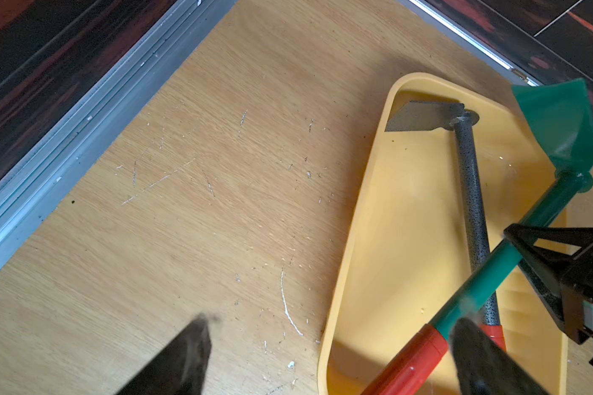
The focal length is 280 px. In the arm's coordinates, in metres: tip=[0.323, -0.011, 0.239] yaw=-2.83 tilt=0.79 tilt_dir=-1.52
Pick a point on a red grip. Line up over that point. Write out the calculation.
Red grip: pixel (395, 386)
Going straight down, the gripper lands at: (271, 282)
Offset right in the image ≈ 0.090 m
Offset up in the image ≈ -0.067 m
Image right, in the arm's axes = (cos(yaw), sin(yaw)) = (cos(-2.83), sin(-2.83)) = (-0.952, -0.307)
Image up, in the arm's axes = (-sin(yaw), cos(yaw)) = (0.307, -0.952)
Move = offset right · image right + offset up · image up = 0.090 · (-0.952, -0.307) + (-0.067) · (0.307, -0.952) = (-0.106, 0.036) m
Goal = tip + move = (0.323, -0.011) + (-0.106, 0.036) = (0.217, 0.025) m
Length of the move = √((-0.106)² + 0.036²) = 0.112 m
Already lined up (within 0.02 m)? 0.112 ≥ 0.02, so no
